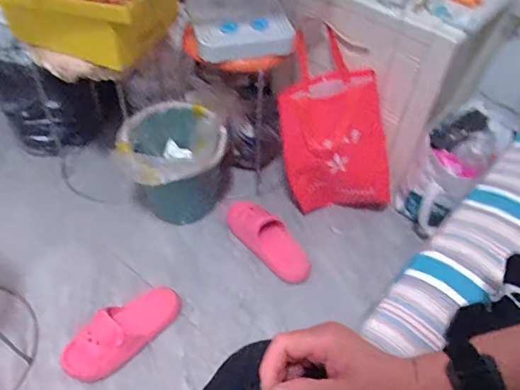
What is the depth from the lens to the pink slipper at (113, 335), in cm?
100.6
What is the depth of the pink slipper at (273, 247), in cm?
113.7
